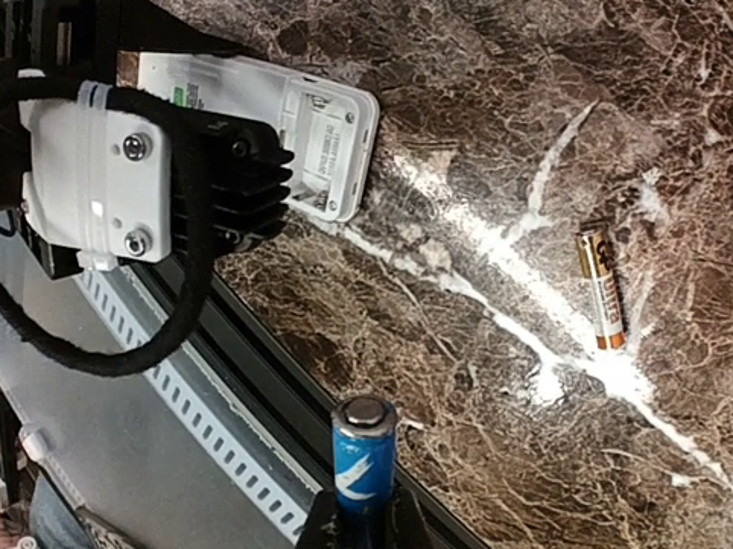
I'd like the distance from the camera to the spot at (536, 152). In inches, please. 7 inches
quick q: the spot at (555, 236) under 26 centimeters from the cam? yes
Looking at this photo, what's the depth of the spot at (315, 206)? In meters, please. 0.22 meters
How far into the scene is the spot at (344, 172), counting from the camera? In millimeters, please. 205 millimeters
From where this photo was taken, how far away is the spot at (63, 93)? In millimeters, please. 122 millimeters
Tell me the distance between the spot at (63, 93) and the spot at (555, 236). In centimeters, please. 17 centimeters
